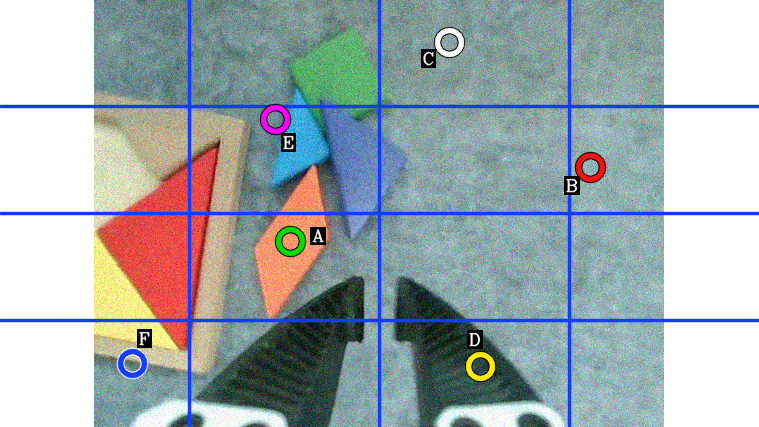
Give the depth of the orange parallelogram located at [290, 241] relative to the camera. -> 18.7 centimeters
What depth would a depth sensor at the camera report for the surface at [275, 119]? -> 19.3 centimeters
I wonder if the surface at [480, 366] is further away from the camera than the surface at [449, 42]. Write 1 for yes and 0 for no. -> 0
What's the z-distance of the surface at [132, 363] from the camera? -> 19.8 centimeters
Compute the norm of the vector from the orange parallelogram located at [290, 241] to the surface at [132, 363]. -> 10.2 centimeters
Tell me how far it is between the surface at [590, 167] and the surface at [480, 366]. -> 14.2 centimeters
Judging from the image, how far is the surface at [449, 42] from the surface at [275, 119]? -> 9.1 centimeters
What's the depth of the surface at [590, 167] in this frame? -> 19.4 centimeters
